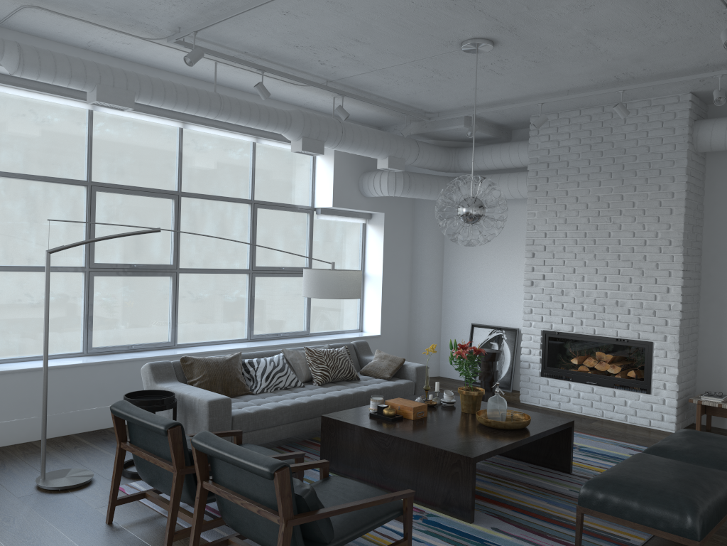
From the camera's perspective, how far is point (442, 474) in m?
3.85

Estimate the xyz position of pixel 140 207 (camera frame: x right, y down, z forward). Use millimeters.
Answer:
(-7765, -2266, 21964)

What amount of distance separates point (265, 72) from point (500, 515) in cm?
420

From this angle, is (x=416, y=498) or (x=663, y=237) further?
(x=663, y=237)

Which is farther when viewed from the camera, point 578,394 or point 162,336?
point 162,336

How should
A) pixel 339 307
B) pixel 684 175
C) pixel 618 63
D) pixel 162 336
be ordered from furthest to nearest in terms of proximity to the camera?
1. pixel 339 307
2. pixel 162 336
3. pixel 684 175
4. pixel 618 63

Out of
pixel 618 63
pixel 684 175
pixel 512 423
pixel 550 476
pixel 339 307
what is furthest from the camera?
pixel 339 307

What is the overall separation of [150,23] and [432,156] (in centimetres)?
384

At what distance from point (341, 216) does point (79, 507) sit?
4.82 metres

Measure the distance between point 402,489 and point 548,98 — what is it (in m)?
4.03

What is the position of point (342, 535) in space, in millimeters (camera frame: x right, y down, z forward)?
(-97, 1217, 2921)

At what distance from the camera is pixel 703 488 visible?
314 centimetres

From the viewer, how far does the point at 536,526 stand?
12.2 feet

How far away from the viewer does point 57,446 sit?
4.96m

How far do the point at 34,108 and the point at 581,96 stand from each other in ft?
57.9

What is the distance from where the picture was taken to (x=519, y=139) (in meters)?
7.79

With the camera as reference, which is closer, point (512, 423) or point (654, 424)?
point (512, 423)

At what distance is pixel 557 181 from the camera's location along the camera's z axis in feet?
22.4

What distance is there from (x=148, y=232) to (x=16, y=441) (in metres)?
2.17

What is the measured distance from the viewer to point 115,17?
452 centimetres

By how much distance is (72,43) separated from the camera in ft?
16.8

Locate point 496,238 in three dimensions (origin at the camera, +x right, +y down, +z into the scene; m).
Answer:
(1.69, -0.44, 8.00)

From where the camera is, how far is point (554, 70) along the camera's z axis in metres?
5.42
